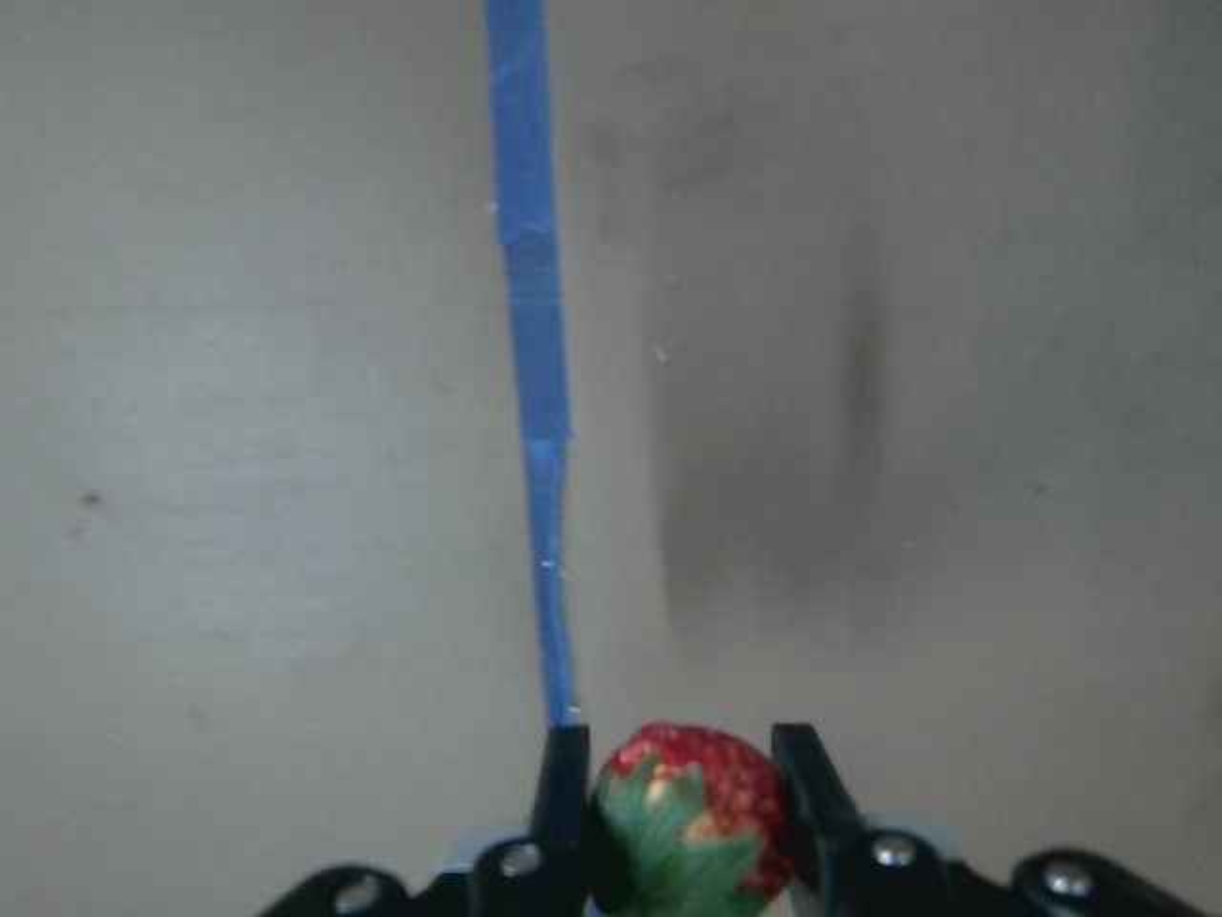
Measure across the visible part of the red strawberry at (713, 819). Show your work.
True size ≈ 2.7 cm
Edges: (600, 819), (783, 819)
Size in pixels = 783 - 600 = 183 px
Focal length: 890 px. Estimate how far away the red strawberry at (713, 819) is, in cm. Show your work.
Depth = focal length · true size / size in pixels = 890 · 2.7 / 183 = 13.1 cm
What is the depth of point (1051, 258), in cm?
16.4
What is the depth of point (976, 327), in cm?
16.9
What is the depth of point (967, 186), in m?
0.16
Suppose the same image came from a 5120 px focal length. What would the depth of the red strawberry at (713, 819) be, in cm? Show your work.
Depth = focal length · true size / size in pixels = 5120 · 2.7 / 183 = 75.5 cm
